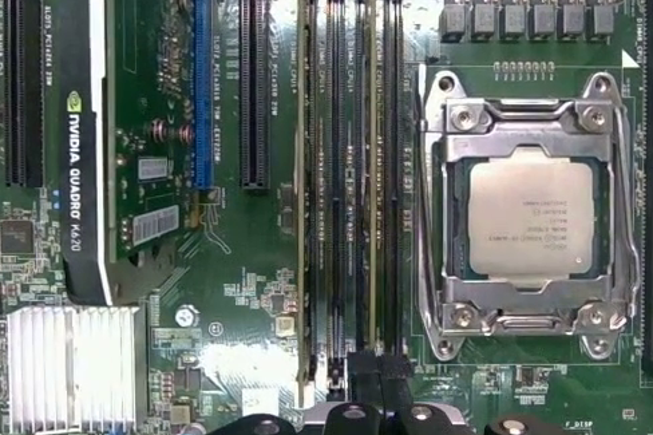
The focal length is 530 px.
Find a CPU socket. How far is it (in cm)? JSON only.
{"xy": [527, 252], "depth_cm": 18.3}
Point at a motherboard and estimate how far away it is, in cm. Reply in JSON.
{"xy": [278, 113], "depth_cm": 18.9}
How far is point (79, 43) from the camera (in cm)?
11.9
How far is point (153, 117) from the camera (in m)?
0.141
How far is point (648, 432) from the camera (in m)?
0.192
